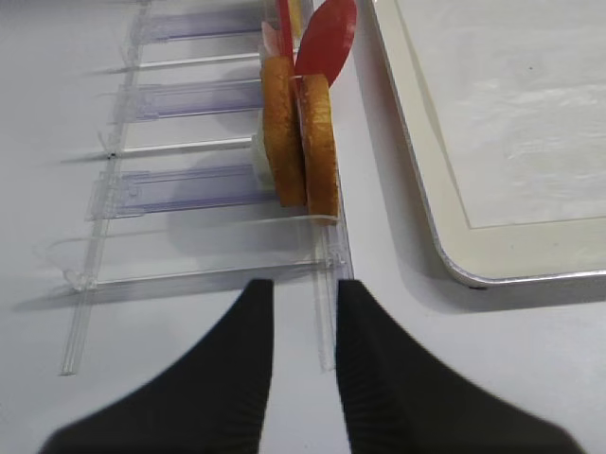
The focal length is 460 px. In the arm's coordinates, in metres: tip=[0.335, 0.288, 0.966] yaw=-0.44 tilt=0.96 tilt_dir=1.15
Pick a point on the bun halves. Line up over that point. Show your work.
Bun halves: at (303, 131)
Where the gripper would land: (311, 420)
Gap right in the picture ≈ -0.002 m
Gap up in the picture ≈ 0.133 m
Picture right, in the arm's axes = (cos(yaw), sin(yaw)) = (cos(-0.44), sin(-0.44)) = (0.905, -0.426)
Picture up, in the arm's axes = (-sin(yaw), cos(yaw)) = (0.426, 0.905)
Move = gap right × picture right + gap up × picture up = -0.002 × (0.905, -0.426) + 0.133 × (0.426, 0.905) = (0.055, 0.121) m
New position = tip + move = (0.335, 0.288) + (0.055, 0.121) = (0.390, 0.409) m
Distance to move = √(0.055² + 0.121²) = 0.133 m
Already lined up (within 0.02 m)? 0.133 ≥ 0.02, so no
